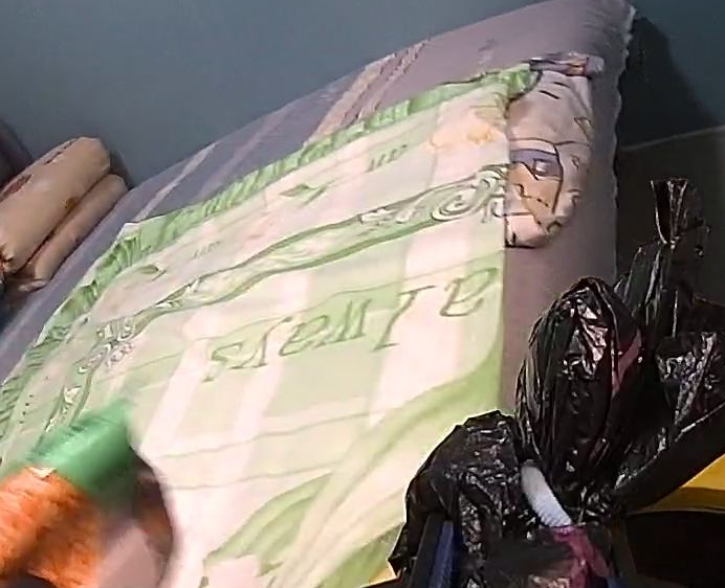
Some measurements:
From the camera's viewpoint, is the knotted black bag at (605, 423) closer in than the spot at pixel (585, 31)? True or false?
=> True
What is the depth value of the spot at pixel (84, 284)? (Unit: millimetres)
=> 1402
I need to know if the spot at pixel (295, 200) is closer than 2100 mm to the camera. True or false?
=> True
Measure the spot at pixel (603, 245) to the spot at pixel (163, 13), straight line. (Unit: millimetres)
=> 1721
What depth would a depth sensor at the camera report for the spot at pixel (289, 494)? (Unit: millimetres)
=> 460
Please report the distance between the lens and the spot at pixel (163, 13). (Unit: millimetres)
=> 1874
